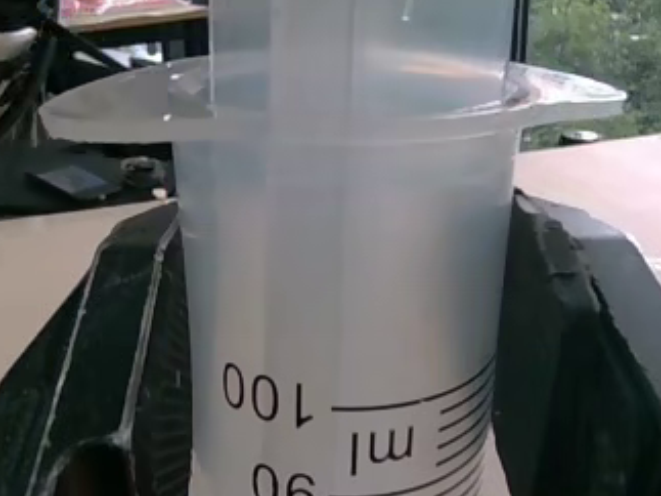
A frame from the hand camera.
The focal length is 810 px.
How much distance separates the camera from point (181, 238)? Tell me briefly.
It's about 8.4 cm away.
depth from camera for point (203, 304)
Tell me briefly.
It's roughly 8.1 cm from the lens.
How far does point (228, 42) sit from point (502, 203)? Tell me briefly.
About 3.1 cm, straight-line.
Please report the distance between the lens and point (502, 203). Tell me briefly.
Close to 8.2 cm.
i need the depth for point (228, 42)
Tell me briefly.
Roughly 7.4 cm.
distance camera point (183, 183)
Tell me briefly.
It's 8.1 cm away.
What is the depth value of point (467, 150)? Tell me briefly.
7.6 cm, roughly.
